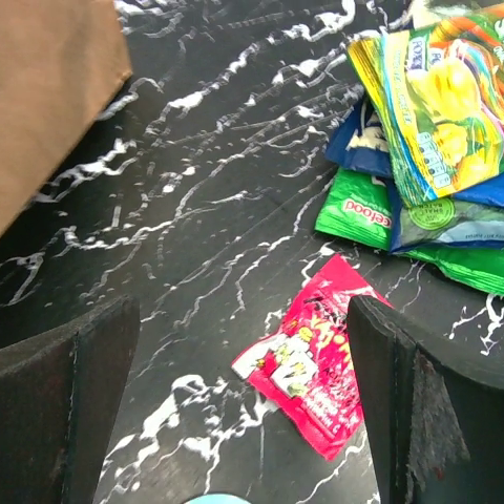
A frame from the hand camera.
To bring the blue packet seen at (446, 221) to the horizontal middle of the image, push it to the left.
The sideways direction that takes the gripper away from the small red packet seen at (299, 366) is left.
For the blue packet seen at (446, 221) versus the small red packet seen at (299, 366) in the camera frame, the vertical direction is up.
